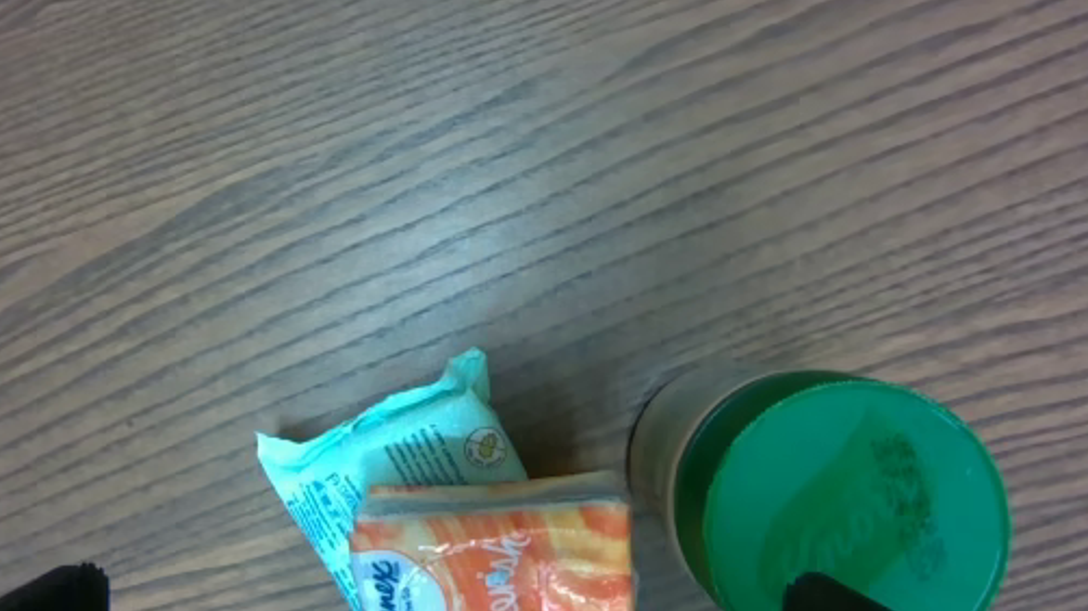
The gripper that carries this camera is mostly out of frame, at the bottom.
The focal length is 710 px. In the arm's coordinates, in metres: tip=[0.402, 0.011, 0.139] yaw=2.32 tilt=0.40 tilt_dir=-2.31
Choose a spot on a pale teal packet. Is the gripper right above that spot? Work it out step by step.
Pale teal packet: pixel (425, 438)
Going straight down, the gripper lands at: (461, 456)
Error right in the image ≈ -0.010 m
Error up in the image ≈ 0.005 m
Image right, in the arm's axes = (cos(yaw), sin(yaw)) = (cos(2.32), sin(2.32)) = (-0.681, 0.732)
Image up, in the arm's axes = (-sin(yaw), cos(yaw)) = (-0.732, -0.681)
Move = error right × image right + error up × image up = -0.010 × (-0.681, 0.732) + 0.005 × (-0.732, -0.681) = (0.003, -0.011) m
Goal = tip + move = (0.402, 0.011) + (0.003, -0.011) = (0.405, 0.000) m
Length of the move = √(0.003² + (-0.011)²) = 0.011 m
Lined up (within 0.02 m)? 0.011 < 0.02, so yes
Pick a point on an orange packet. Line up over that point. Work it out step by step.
Orange packet: pixel (488, 564)
Going straight down, the gripper lands at: (461, 456)
Error right in the image ≈ 0.008 m
Error up in the image ≈ -0.025 m
Image right, in the arm's axes = (cos(yaw), sin(yaw)) = (cos(2.32), sin(2.32)) = (-0.681, 0.732)
Image up, in the arm's axes = (-sin(yaw), cos(yaw)) = (-0.732, -0.681)
Move = error right × image right + error up × image up = 0.008 × (-0.681, 0.732) + (-0.025) × (-0.732, -0.681) = (0.013, 0.023) m
Goal = tip + move = (0.402, 0.011) + (0.013, 0.023) = (0.415, 0.034) m
Length of the move = √(0.013² + 0.023²) = 0.026 m
Lined up before the move (within 0.02 m)? 0.026 ≥ 0.02, so no
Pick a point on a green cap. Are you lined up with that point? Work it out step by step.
Green cap: pixel (855, 490)
Going straight down, the gripper lands at: (461, 456)
Error right in the image ≈ 0.088 m
Error up in the image ≈ 0.003 m
Image right, in the arm's axes = (cos(yaw), sin(yaw)) = (cos(2.32), sin(2.32)) = (-0.681, 0.732)
Image up, in the arm's axes = (-sin(yaw), cos(yaw)) = (-0.732, -0.681)
Move = error right × image right + error up × image up = 0.088 × (-0.681, 0.732) + 0.003 × (-0.732, -0.681) = (-0.062, 0.062) m
Goal = tip + move = (0.402, 0.011) + (-0.062, 0.062) = (0.340, 0.073) m
Length of the move = √((-0.062)² + 0.062²) = 0.088 m
Lined up (within 0.02 m)? 0.088 ≥ 0.02, so no
